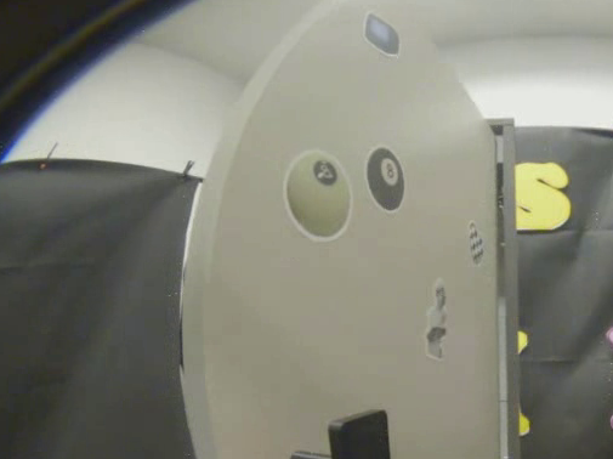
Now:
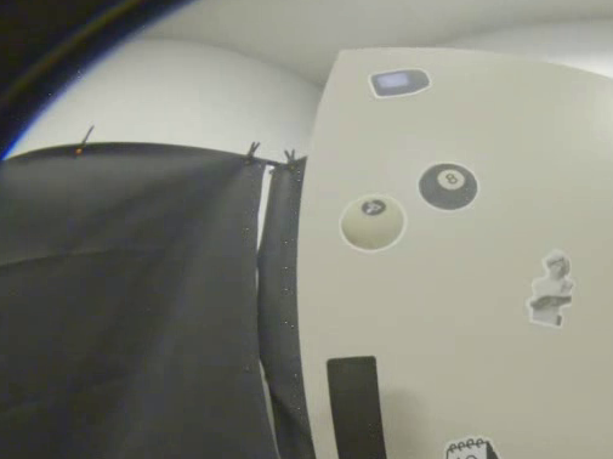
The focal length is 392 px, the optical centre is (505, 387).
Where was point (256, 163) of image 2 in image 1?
[189, 181]
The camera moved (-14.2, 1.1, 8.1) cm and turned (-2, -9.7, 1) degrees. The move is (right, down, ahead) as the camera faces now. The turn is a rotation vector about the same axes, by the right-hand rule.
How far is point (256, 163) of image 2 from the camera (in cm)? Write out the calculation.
Match in image 1: (189, 181)
Lens distortion: too large to triangulate
Depth: about 89.5 cm
